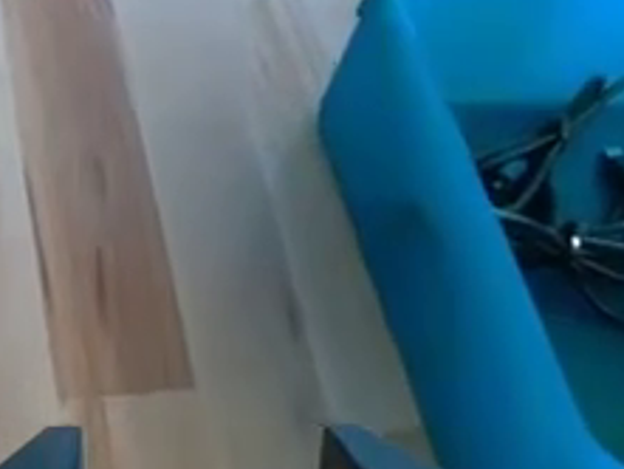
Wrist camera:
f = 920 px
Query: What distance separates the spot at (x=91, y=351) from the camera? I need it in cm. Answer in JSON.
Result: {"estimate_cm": 26.6}
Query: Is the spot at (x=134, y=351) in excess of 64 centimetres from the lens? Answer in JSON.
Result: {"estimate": false}
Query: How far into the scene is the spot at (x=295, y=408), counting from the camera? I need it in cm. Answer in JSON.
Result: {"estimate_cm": 28.8}
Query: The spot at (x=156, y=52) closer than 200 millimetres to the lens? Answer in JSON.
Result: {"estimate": false}
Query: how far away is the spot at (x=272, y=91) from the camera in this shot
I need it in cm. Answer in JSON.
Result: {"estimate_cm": 35.8}
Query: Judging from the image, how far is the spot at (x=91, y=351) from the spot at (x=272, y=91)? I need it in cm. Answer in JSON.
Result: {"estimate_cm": 13.7}
